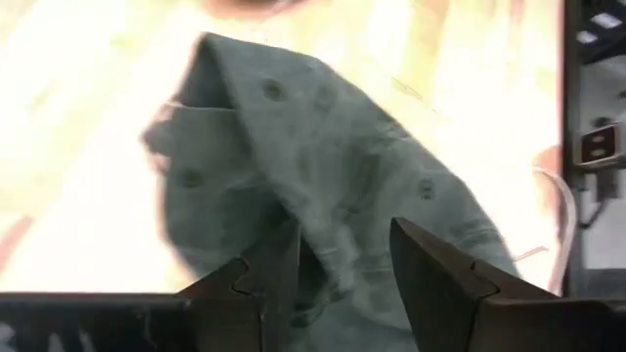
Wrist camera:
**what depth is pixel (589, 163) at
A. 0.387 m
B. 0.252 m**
A

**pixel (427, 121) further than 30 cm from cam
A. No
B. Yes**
B

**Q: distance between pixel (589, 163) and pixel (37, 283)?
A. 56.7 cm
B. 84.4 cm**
A

